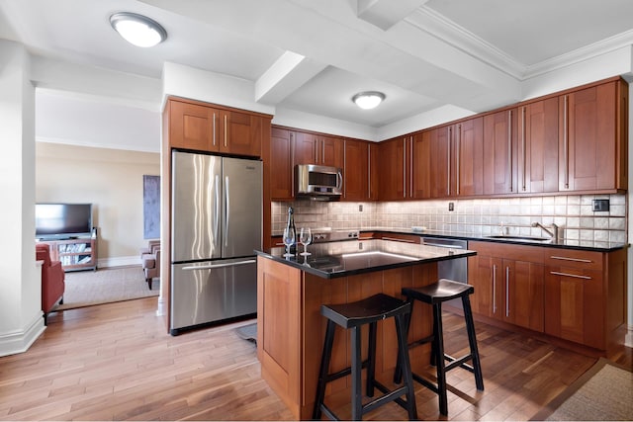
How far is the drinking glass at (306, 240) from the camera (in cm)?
192.4
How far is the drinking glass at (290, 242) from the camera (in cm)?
193.9
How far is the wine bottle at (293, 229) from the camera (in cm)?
200.4
